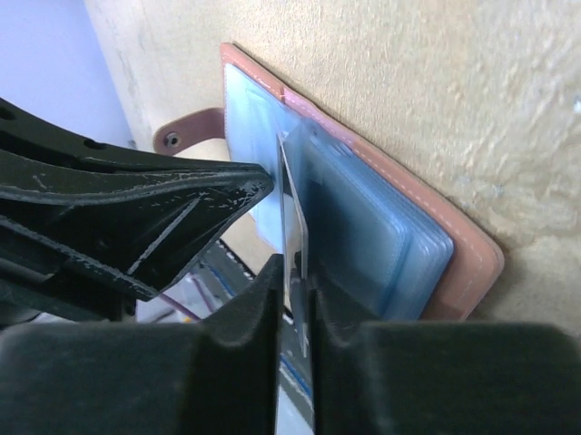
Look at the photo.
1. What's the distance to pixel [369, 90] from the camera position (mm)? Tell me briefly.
Somewhere near 107 millimeters.
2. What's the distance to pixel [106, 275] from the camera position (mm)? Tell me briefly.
Somewhere near 156 millimeters.
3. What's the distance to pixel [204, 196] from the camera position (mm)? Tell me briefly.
Somewhere near 165 millimeters.
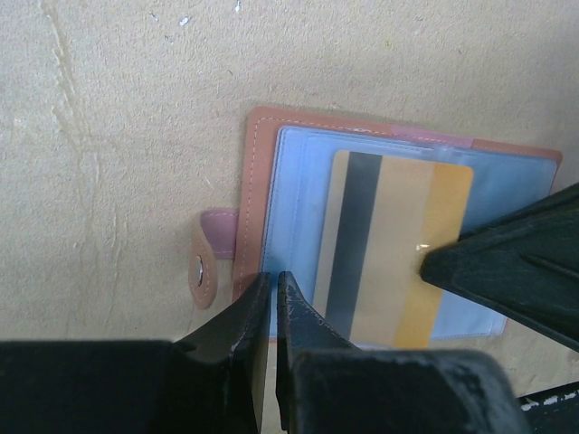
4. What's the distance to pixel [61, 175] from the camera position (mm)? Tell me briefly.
Somewhere near 126 millimeters.
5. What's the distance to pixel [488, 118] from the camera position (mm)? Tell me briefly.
Somewhere near 166 millimeters.
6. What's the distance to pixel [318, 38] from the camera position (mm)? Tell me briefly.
Somewhere near 137 millimeters.
